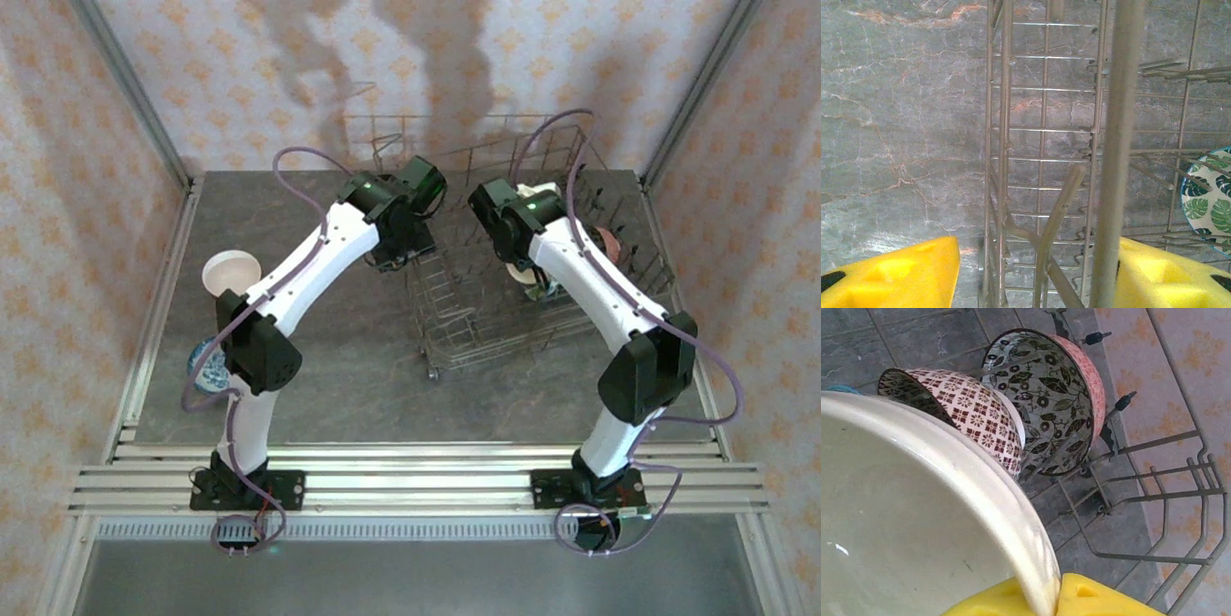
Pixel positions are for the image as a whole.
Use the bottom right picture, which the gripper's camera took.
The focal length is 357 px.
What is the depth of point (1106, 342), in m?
0.549
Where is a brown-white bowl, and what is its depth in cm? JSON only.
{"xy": [964, 408], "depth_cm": 19.8}
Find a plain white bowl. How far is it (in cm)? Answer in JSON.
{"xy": [871, 534], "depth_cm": 12.3}
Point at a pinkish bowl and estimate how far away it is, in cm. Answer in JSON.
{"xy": [1090, 380], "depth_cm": 24.2}
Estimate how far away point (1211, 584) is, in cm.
47.1
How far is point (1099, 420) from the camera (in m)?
0.258
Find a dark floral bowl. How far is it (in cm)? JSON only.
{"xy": [1042, 398], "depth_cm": 26.9}
